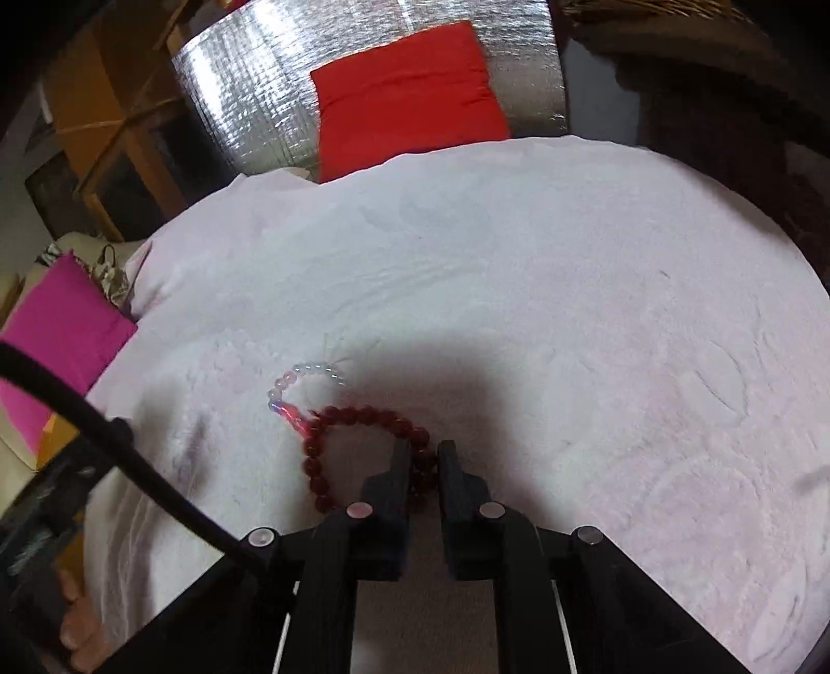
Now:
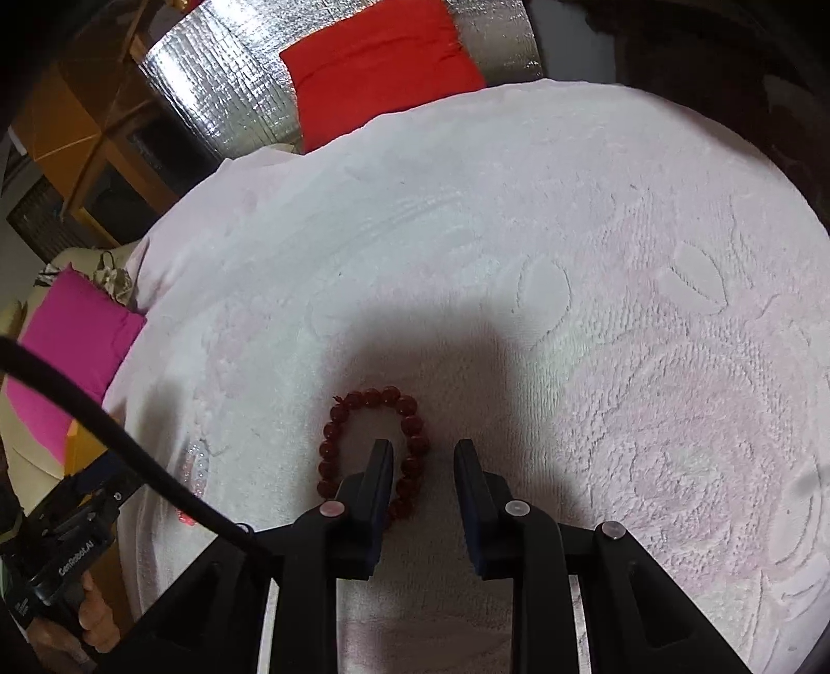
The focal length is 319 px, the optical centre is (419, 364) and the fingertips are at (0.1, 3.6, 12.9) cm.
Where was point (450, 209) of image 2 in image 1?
[470, 278]
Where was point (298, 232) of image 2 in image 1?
[303, 273]
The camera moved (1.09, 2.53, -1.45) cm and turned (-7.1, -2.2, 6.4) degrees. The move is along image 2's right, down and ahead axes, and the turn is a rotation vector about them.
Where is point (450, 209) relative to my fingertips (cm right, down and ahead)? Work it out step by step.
Same point in image 1: (470, 278)
Lens distortion: too large to triangulate
Depth by eye ≈ 20.1 cm
Right of the camera ≈ 2.1 cm
Down from the camera ≈ -10.7 cm
From the fingertips = (right, down, depth) − fingertips = (2.1, -10.7, 20.1) − (0.1, 3.6, 12.9) = (2.0, -14.3, 7.2) cm
Between the fingers? no
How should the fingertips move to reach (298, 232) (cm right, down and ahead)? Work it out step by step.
Same point in image 1: (303, 273)
Lens distortion: too large to triangulate
Depth by eye ≈ 27.3 cm
Right of the camera ≈ -11.7 cm
Down from the camera ≈ -12.7 cm
From the fingertips = (right, down, depth) − fingertips = (-11.7, -12.7, 27.3) − (0.1, 3.6, 12.9) = (-11.8, -16.3, 14.4) cm
Between the fingers? no
